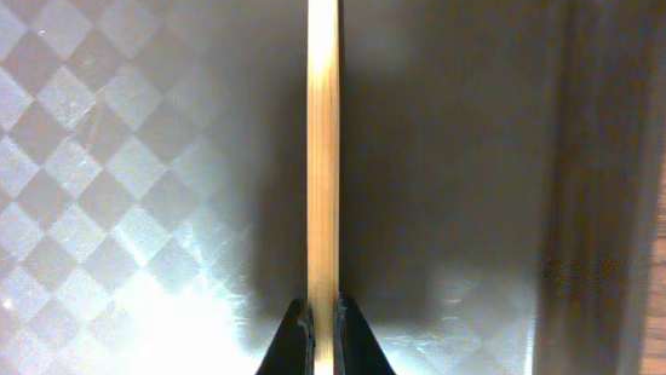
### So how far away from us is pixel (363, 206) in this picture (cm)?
10 centimetres

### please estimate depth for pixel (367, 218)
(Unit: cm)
10 centimetres

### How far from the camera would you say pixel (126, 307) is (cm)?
11 centimetres

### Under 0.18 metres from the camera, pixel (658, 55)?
Yes

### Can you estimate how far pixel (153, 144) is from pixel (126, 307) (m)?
0.05 metres

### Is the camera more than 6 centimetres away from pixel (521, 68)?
Yes

